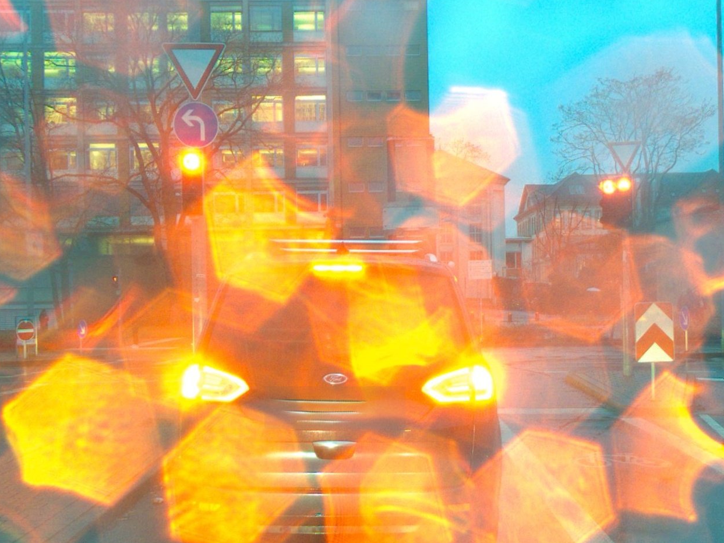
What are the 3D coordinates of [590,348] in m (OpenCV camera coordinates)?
(3.06, 0.99, 12.45)

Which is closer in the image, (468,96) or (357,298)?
(357,298)

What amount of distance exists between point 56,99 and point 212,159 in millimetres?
2066

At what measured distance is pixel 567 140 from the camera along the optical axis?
50.8ft

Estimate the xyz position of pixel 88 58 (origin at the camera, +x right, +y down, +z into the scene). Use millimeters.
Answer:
(-3511, -2602, 12328)

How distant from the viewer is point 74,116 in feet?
40.3

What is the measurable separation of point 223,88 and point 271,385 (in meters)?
8.61

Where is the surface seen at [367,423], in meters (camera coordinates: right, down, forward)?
(0.03, 0.72, 4.67)

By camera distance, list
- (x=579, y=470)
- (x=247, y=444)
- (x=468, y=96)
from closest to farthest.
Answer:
(x=247, y=444), (x=579, y=470), (x=468, y=96)

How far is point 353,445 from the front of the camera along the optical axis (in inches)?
182

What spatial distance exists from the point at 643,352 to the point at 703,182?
2261 mm

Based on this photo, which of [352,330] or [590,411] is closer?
[352,330]

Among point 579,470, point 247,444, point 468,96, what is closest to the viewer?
point 247,444

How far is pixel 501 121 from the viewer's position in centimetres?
1584

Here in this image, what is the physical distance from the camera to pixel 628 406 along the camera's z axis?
1228cm

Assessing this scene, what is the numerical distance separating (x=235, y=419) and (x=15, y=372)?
2595 centimetres

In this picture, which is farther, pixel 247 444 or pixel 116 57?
pixel 116 57

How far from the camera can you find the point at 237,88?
12.7m

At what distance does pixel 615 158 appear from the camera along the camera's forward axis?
15335mm

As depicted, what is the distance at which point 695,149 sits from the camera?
15.0m

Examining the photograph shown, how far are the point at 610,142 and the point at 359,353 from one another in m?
11.6

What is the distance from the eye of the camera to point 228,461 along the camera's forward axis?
459cm

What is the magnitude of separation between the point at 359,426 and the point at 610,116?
8.80 metres
